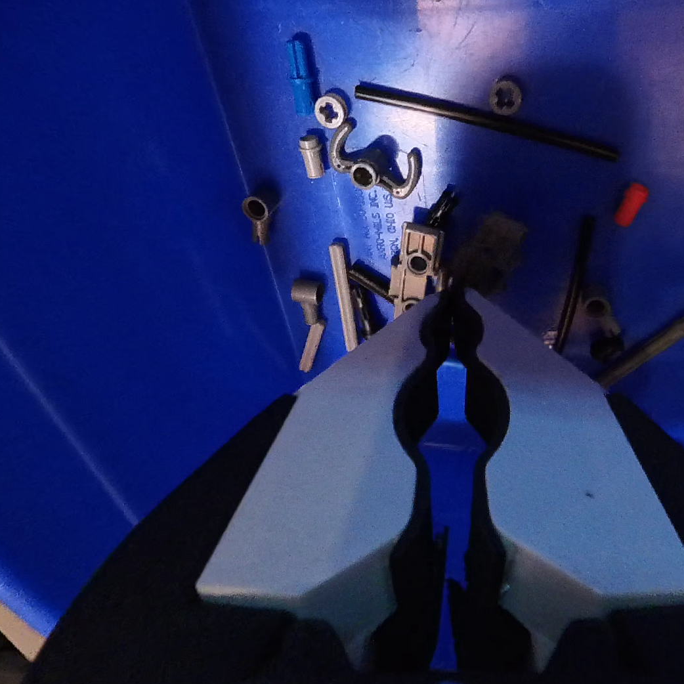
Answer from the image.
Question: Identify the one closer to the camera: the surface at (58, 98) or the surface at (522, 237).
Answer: the surface at (58, 98)

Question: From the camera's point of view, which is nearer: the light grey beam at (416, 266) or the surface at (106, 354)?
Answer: the surface at (106, 354)

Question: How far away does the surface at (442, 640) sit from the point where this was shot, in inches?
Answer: about 5.6 inches

